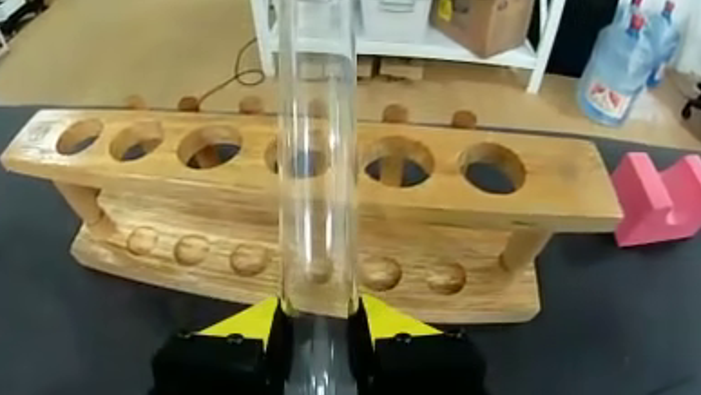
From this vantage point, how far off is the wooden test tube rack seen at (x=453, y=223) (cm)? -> 10.3 centimetres.
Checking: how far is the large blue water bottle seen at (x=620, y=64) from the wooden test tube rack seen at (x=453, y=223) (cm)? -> 152.4 centimetres.
